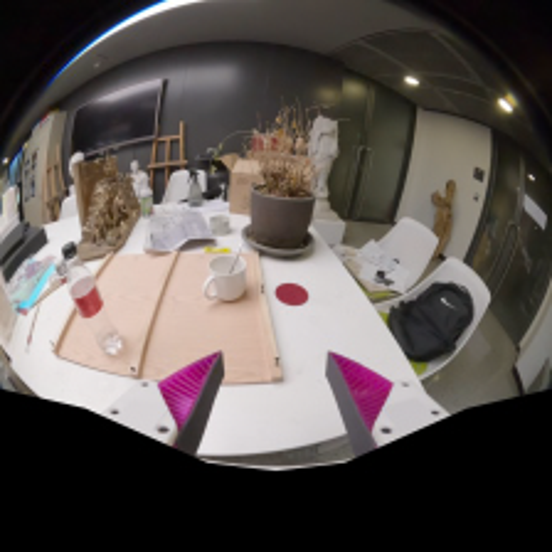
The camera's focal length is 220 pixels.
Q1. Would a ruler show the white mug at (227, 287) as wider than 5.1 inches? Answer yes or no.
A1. no

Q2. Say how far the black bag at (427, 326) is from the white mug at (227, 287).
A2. approx. 32.9 inches

